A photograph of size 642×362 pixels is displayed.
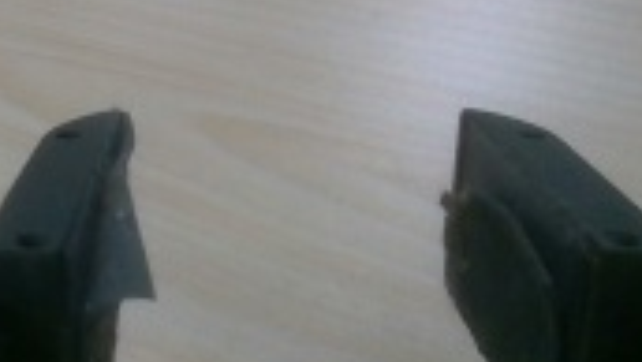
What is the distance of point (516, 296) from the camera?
8.7 cm

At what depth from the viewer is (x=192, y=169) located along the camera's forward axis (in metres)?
0.199

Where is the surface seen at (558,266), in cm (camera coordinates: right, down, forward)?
(2.2, 0.8, 8.0)

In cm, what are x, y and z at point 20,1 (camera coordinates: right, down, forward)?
(-9.8, -5.9, 25.3)

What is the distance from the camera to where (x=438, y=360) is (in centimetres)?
16.4

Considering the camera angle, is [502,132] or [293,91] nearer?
[502,132]

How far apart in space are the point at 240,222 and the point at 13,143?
0.066m

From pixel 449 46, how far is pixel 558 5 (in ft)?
0.137

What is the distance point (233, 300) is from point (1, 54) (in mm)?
115

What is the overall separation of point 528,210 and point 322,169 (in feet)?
0.385

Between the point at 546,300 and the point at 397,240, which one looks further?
the point at 397,240

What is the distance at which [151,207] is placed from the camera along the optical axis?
0.189m

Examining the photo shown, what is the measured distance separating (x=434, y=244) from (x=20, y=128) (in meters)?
0.110

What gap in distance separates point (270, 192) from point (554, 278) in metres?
0.119

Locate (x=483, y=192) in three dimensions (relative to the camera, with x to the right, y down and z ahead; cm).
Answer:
(1.8, 0.1, 9.6)

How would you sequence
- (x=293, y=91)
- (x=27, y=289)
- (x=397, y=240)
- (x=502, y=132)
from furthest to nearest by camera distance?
(x=293, y=91) → (x=397, y=240) → (x=502, y=132) → (x=27, y=289)

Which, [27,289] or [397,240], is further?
[397,240]

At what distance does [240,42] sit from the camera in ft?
0.782

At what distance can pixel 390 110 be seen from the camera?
0.218m

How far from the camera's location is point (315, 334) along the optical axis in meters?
0.167

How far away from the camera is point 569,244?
0.256 feet

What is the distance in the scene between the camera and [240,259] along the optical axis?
0.179m

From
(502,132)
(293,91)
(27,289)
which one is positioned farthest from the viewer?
(293,91)
